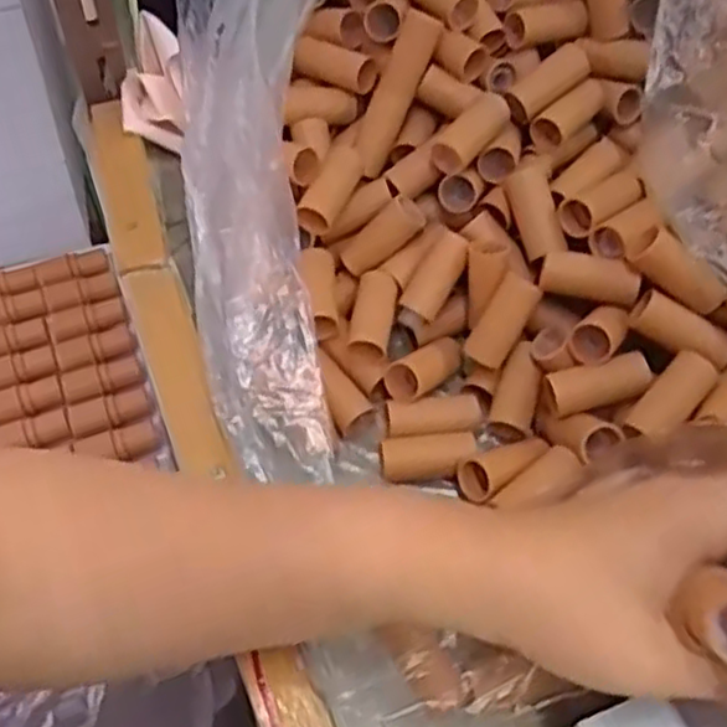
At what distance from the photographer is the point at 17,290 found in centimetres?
70.3

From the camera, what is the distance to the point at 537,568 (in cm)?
29.0

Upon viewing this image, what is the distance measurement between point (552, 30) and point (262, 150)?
0.200 meters

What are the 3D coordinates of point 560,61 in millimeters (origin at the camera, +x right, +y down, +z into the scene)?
(106, -163, 466)

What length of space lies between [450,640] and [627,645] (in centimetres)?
10.0

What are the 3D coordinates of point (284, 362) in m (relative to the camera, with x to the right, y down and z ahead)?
(-0.037, 0.000, 0.408)

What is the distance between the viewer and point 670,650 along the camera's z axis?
0.911 feet

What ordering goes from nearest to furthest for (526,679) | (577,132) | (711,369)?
(526,679), (711,369), (577,132)

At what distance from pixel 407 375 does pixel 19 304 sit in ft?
1.308

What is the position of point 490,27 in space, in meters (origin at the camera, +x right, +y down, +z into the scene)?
(0.069, -0.183, 0.471)

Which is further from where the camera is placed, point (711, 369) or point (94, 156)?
point (94, 156)

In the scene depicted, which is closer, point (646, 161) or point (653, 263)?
point (653, 263)

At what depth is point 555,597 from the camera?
0.286 metres

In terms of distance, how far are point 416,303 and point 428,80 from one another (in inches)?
4.90

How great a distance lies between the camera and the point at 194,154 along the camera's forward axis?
1.351ft

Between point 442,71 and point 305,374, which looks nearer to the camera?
point 305,374

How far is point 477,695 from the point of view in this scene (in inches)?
13.71

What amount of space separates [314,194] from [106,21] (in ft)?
0.581

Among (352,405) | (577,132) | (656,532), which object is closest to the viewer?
(656,532)

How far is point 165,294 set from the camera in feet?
1.532

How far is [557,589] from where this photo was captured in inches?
11.27

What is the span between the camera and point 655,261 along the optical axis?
392 millimetres

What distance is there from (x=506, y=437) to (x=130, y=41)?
0.329m
